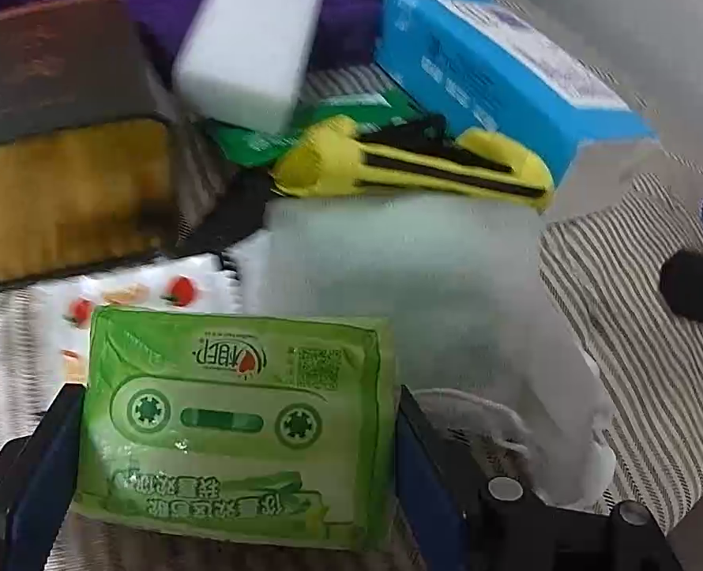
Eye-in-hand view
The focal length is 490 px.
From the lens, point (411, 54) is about 256 mm away.
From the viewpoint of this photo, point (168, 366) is 98 mm away.
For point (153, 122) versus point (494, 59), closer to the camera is point (153, 122).
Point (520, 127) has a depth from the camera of 207 mm.
